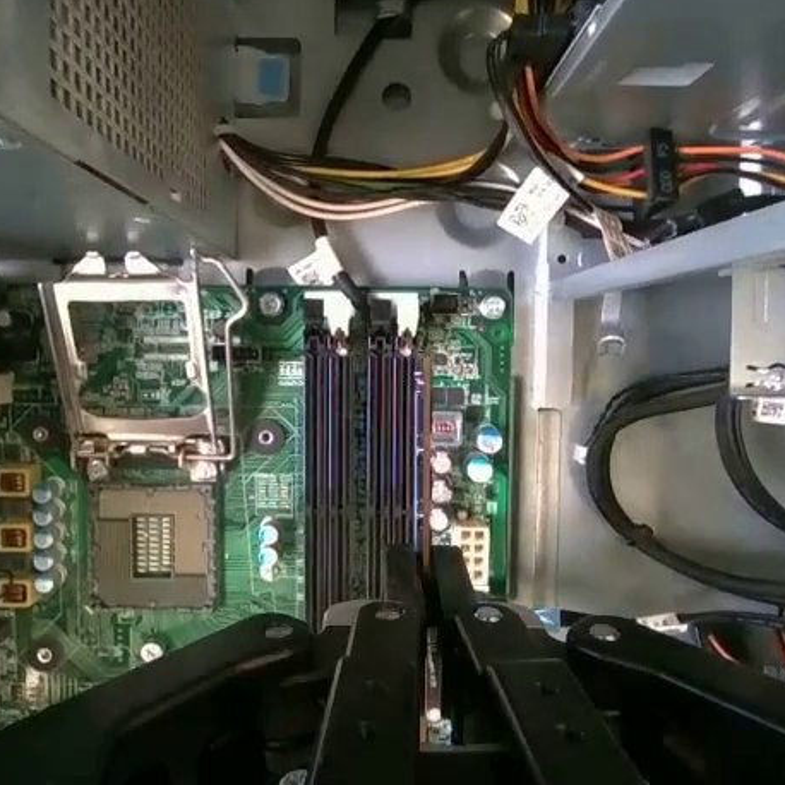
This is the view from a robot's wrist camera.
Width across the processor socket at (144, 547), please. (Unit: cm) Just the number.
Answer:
4.0
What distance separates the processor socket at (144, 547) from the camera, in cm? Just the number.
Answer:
22.5
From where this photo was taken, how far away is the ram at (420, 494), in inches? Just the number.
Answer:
8.6
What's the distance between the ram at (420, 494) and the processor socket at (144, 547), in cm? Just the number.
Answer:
9.3
